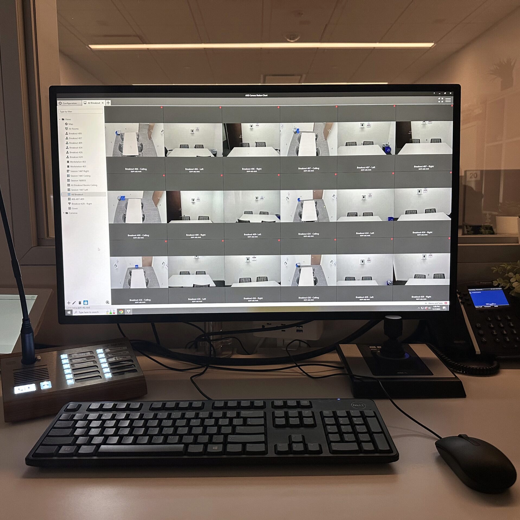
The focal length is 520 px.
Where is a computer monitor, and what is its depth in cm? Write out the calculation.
Position in the image: (255, 201)
Opposite edges: (56, 204), (455, 198)
Size in pixels = √((455 − 56)² + (204 − 198)²) = 399 px
Real size ≈ 61.7 cm
Distance from the camera = focal length × real size ÷ size in pixels = 520 × 61.7 ÷ 399 = 80.4 cm
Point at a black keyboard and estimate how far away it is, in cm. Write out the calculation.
Position in the image: (214, 435)
Opposite edges: (31, 448), (386, 429)
Size in pixels = √((386 − 31)² + (448 − 429)²) = 356 px
Real size ≈ 41.7 cm
Distance from the camera = focal length × real size ÷ size in pixels = 520 × 41.7 ÷ 356 = 60.9 cm
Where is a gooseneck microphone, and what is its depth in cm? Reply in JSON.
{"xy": [26, 328], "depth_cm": 76.1}
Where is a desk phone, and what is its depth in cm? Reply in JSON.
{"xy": [496, 321], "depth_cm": 88.8}
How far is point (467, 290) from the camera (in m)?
0.91
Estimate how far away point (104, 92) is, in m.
0.78
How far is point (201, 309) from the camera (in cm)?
81.5
